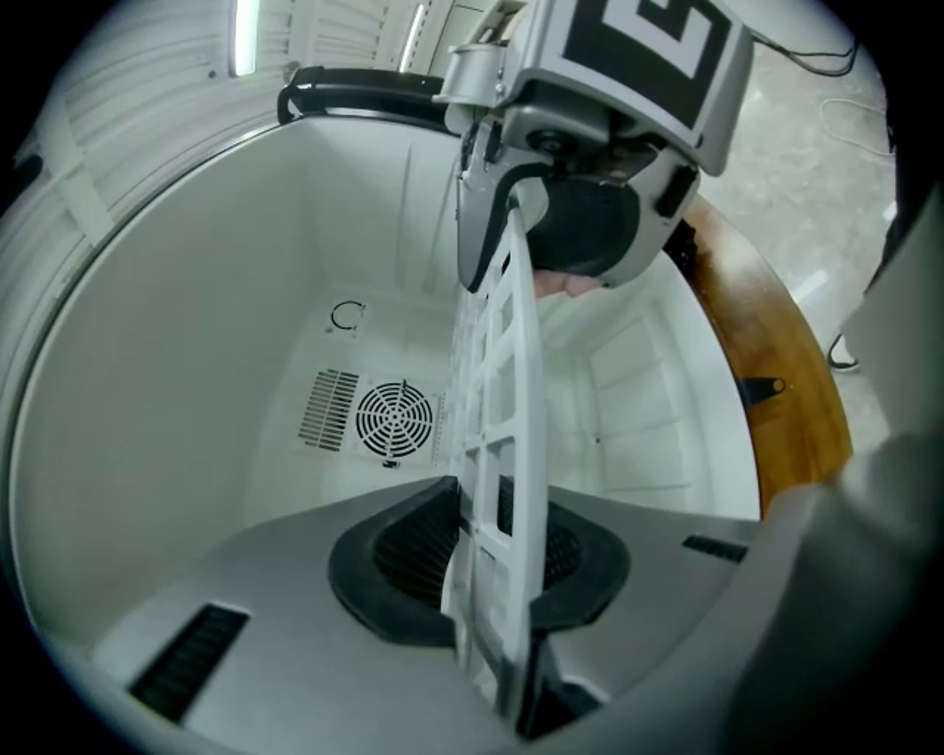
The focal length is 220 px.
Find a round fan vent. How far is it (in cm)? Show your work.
Location: (394, 415)
Edge pixels: (359, 431), (429, 408)
Span in the image = √((429 - 359)² + (431 - 408)²) = 74 px
Actual span ≈ 8.3 cm
Distance from the camera = focal length × actual span / span in the image = 220 × 8.3 / 74 = 24.7 cm
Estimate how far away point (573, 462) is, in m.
0.28
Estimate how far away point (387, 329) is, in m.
0.28
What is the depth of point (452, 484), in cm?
10.1
